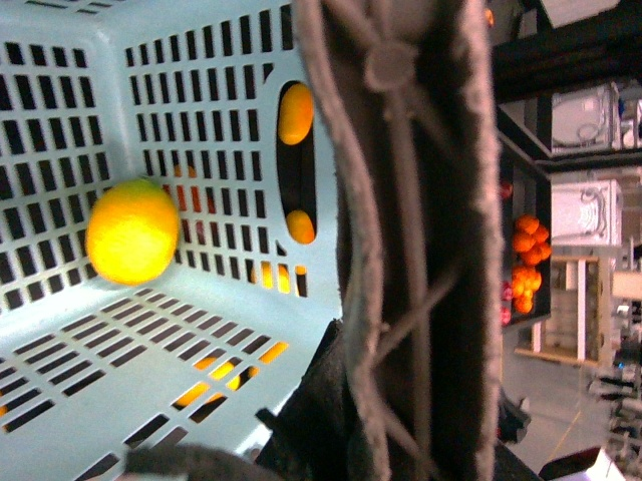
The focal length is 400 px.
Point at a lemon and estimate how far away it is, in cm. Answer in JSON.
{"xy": [132, 230], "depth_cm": 28.3}
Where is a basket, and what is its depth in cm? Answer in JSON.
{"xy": [162, 90], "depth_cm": 28.8}
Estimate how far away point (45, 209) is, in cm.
27.8
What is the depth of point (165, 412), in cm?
21.8
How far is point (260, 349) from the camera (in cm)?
26.3
